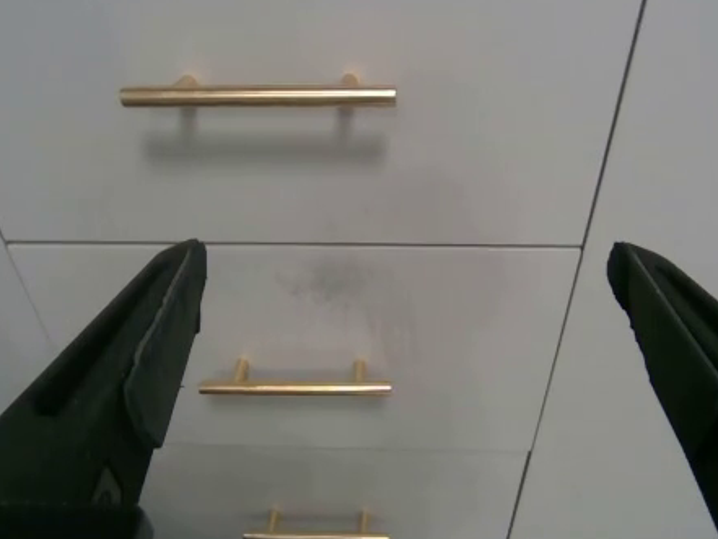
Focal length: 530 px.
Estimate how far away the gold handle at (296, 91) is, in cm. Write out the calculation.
Real span ≈ 15.3 cm
Endpoints: (121, 91), (394, 91)
Span in the image = 394 - 121 = 273 px
Distance from the camera = focal length × real span / span in the image = 530 × 15.3 / 273 = 29.7 cm
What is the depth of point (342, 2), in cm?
29.2
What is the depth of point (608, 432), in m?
0.51
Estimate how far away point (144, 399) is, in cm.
8.8
